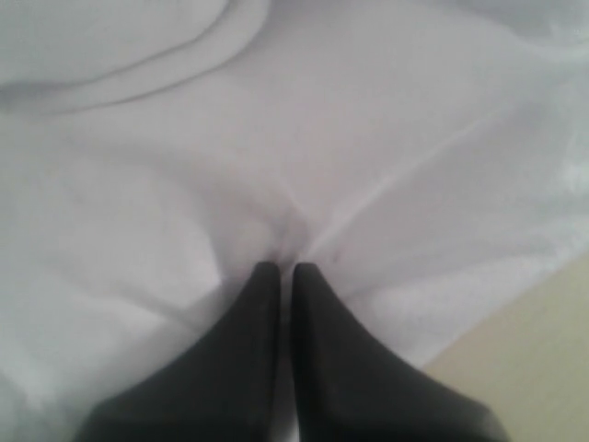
- Tell me the distance between the camera and the spot at (x=433, y=253). Measure in cm.
- approx. 13.7cm
- From the camera, how far is the spot at (x=161, y=261), in cm?
- approx. 12.4cm
- For this image, determine the depth of the spot at (x=109, y=168). Measure in cm.
- approx. 12.7cm
- Is the spot at (x=103, y=257) at less than 20cm from the camera?
- yes
- Along the viewing direction, how far away is the spot at (x=37, y=190), in cm?
- approx. 12.3cm
- How much distance lies between the spot at (x=109, y=256) and the spot at (x=109, y=168), point to point, in cm?
- approx. 2.5cm
